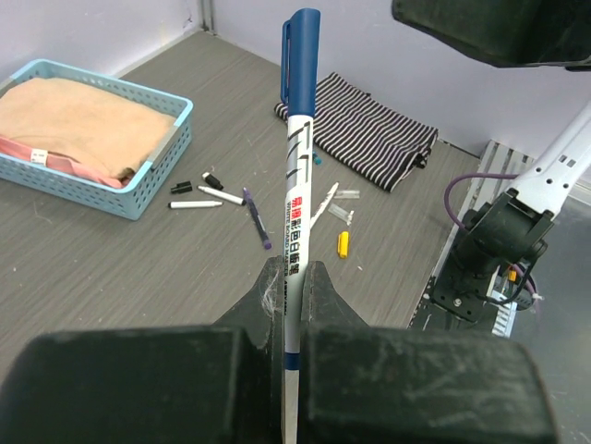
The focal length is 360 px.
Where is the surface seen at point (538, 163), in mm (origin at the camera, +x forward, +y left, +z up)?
(432, -293, 73)

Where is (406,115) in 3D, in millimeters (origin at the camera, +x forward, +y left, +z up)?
(784, -241, 235)

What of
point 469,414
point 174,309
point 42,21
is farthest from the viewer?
point 42,21

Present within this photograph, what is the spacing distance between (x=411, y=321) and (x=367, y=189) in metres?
0.24

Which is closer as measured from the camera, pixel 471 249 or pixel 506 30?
pixel 506 30

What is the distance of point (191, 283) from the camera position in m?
0.50

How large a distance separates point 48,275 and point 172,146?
254mm

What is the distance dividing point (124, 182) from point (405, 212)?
1.458 feet

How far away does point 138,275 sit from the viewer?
1.637ft

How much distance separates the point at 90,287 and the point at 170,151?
0.766ft

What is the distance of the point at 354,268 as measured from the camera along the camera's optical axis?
0.54 metres

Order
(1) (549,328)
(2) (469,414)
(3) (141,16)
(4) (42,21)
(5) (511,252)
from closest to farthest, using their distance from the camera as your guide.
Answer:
1. (2) (469,414)
2. (5) (511,252)
3. (1) (549,328)
4. (4) (42,21)
5. (3) (141,16)

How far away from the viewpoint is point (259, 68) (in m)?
0.80

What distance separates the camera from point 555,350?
1.634ft

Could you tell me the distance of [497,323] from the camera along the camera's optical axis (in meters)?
0.51

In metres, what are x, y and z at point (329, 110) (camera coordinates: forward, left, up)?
(0.722, -0.067, 0.225)

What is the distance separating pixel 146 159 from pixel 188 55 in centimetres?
40.1

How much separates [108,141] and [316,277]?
0.53 metres

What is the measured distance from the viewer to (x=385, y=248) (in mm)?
566

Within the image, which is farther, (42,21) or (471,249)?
(42,21)

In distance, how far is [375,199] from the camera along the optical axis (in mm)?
620

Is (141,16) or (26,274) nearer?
(26,274)

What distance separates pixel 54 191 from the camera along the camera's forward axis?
545mm
